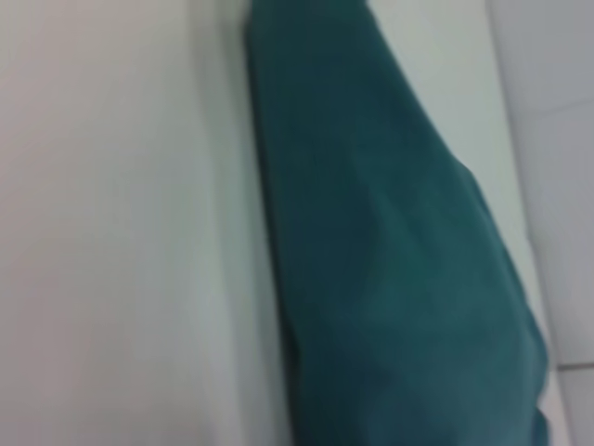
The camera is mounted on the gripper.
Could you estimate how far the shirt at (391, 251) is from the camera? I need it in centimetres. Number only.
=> 22
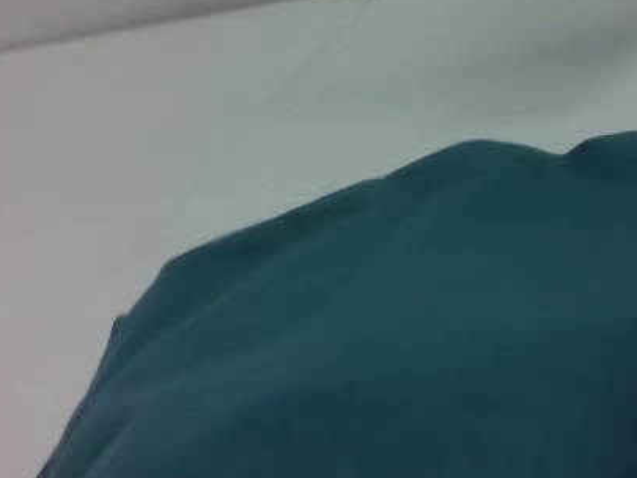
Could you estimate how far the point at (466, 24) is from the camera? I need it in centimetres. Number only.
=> 63
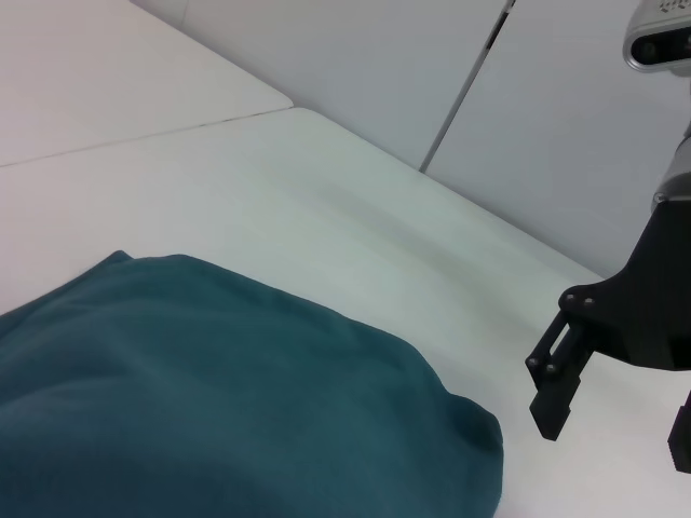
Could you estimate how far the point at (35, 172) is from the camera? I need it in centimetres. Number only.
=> 45
